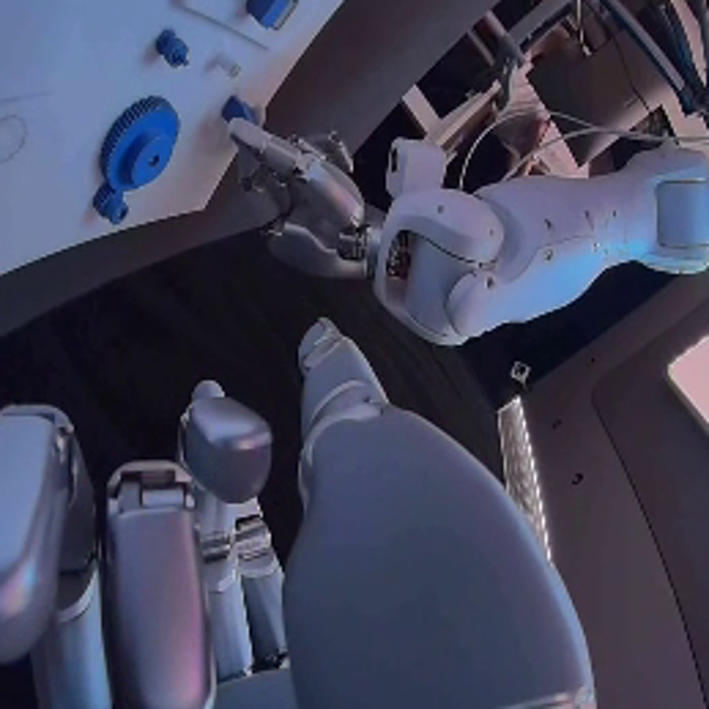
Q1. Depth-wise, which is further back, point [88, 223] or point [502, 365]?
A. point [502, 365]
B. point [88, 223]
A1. A.

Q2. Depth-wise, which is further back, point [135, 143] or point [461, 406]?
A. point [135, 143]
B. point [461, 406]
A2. B.

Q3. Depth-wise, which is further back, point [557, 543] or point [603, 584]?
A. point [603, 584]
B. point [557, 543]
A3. B.

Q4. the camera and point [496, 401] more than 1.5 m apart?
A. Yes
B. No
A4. A.

